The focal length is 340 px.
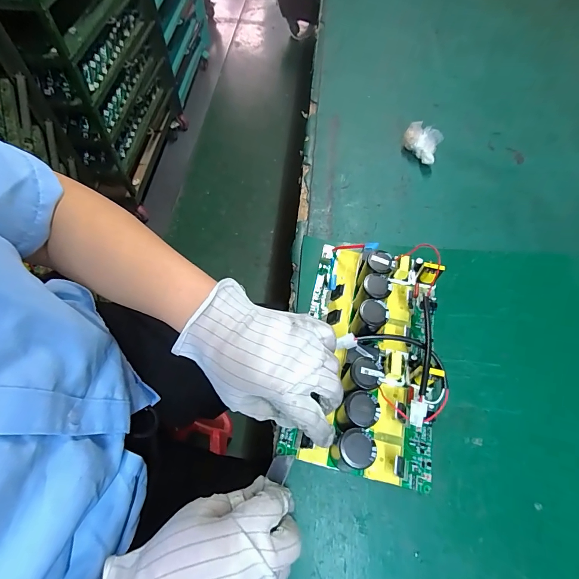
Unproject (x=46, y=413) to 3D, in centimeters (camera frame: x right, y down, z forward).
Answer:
(-16.8, 8.6, 23.5)

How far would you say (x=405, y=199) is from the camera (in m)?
0.48

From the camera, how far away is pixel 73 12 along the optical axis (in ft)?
4.08

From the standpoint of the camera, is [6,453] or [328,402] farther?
[328,402]

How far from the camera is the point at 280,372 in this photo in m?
0.26

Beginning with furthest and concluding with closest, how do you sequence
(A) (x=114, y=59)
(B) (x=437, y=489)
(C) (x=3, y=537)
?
(A) (x=114, y=59)
(B) (x=437, y=489)
(C) (x=3, y=537)

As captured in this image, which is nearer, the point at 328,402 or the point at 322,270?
the point at 328,402

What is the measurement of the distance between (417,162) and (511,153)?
158mm

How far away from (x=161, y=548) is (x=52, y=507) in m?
0.08

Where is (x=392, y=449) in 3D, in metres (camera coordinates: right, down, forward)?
(0.095, 0.147, 0.311)

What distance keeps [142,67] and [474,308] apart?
1.55 meters

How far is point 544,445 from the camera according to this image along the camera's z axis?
0.32 metres

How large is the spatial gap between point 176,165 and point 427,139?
1373 mm

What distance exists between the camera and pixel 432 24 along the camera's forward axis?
0.75 metres

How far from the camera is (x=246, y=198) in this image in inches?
57.99

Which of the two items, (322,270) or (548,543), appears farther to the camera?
(322,270)

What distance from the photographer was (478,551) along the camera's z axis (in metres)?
0.28

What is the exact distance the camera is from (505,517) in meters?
0.29

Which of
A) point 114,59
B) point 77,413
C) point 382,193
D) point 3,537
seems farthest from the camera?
point 114,59

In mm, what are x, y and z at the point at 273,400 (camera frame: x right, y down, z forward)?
(-12, 85, 262)

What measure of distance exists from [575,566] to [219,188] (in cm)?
151.9

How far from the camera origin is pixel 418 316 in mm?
380

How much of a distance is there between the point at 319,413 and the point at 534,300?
30.8 centimetres
